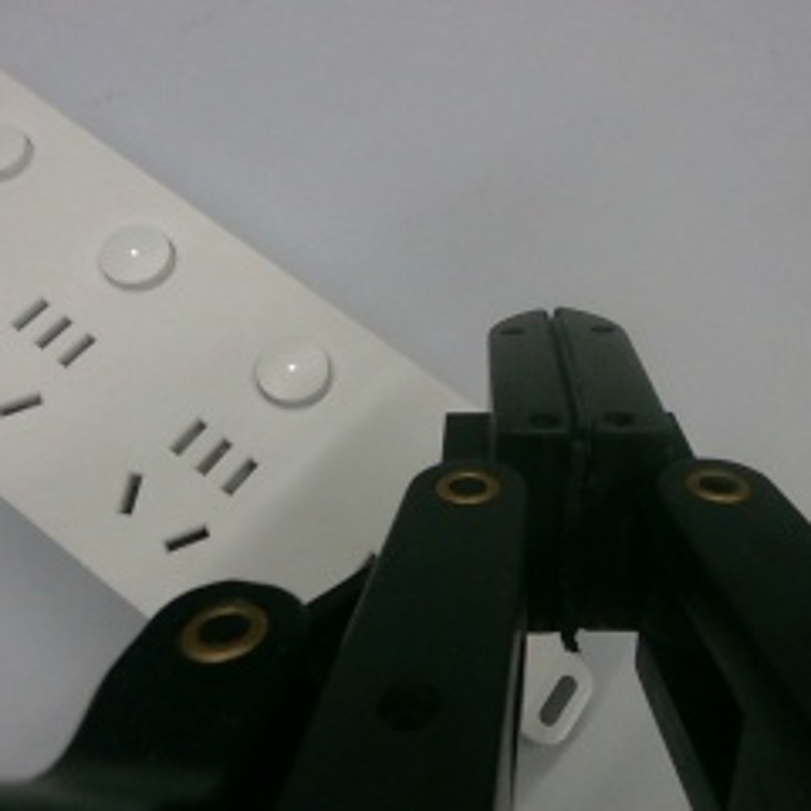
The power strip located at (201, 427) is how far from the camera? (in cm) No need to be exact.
14 cm

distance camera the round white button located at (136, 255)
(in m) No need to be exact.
0.15 m

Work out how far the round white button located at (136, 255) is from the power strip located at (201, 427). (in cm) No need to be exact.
4 cm

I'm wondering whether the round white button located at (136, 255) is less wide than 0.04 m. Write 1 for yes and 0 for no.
1

